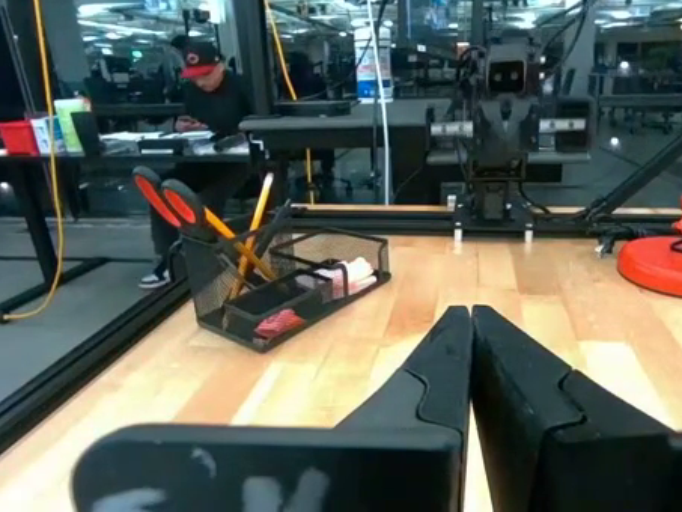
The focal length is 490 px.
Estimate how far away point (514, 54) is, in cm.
54.4
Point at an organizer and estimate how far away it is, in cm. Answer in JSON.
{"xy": [261, 316], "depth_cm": 45.2}
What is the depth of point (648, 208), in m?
0.840
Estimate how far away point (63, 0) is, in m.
3.221
